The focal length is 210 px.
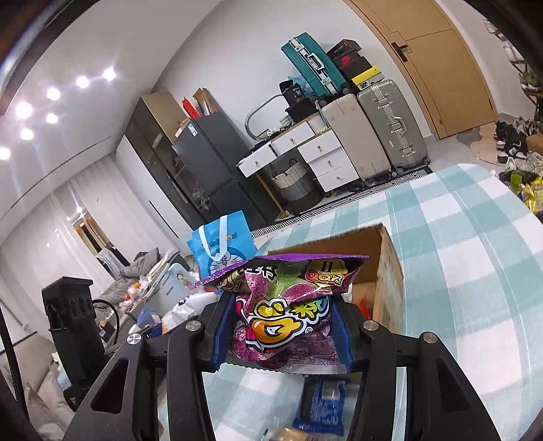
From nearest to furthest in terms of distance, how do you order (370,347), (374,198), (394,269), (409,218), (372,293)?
(370,347) < (394,269) < (372,293) < (409,218) < (374,198)

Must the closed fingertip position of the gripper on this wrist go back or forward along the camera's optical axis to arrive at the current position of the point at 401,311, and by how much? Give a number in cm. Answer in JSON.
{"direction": "forward", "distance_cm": 8.8}

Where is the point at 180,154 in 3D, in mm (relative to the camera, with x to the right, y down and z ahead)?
(-1283, -1021, 2275)

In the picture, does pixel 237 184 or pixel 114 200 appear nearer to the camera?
pixel 237 184

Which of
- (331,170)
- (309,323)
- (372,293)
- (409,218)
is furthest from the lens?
(331,170)

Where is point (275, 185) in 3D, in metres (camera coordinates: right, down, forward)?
(-0.077, -0.584, 2.422)

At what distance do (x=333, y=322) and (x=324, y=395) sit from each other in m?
0.151

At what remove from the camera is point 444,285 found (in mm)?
211

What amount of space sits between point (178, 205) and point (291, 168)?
196.7 centimetres

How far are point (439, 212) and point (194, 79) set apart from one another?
9.950ft

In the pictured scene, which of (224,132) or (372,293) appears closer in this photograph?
(372,293)

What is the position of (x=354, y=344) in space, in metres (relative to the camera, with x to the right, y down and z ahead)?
(0.028, 0.043, 0.070)

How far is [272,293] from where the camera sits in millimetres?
100

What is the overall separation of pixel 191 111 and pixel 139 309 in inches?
95.31

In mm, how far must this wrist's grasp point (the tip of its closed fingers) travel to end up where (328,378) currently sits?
148

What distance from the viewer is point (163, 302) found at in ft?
2.059

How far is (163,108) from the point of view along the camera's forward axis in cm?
216.1

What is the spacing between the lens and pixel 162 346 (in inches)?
2.63

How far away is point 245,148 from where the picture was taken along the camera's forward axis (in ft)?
7.973

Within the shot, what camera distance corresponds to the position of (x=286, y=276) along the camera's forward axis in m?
0.108

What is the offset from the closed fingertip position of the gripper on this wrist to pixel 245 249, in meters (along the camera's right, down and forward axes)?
(-0.129, 0.016, 0.596)

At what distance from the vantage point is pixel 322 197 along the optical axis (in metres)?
2.245

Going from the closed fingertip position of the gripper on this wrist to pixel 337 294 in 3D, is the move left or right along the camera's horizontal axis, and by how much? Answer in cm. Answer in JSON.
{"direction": "right", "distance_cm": 2.8}

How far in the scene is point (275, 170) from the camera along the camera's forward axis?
7.482ft

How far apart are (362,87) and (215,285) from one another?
1.967m

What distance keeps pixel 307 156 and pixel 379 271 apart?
6.145 ft

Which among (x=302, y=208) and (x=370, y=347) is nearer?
(x=370, y=347)
